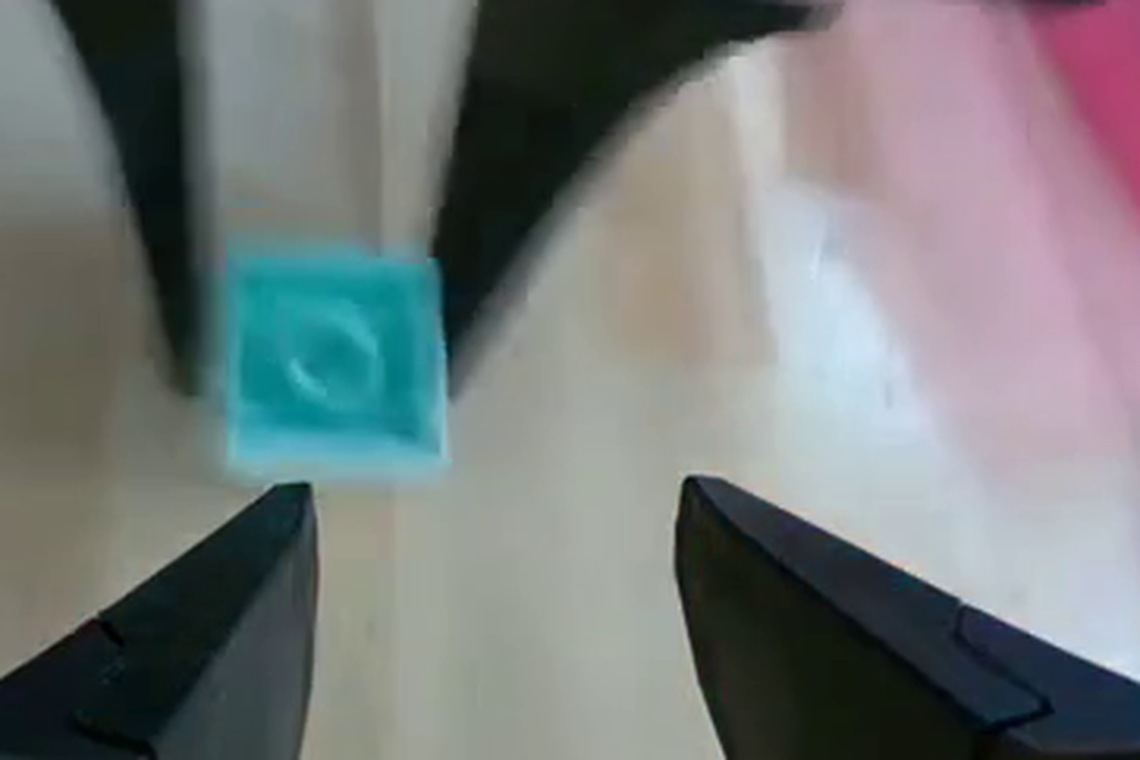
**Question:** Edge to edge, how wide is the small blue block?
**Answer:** 3.0 centimetres

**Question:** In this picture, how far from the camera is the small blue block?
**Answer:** 14.3 centimetres

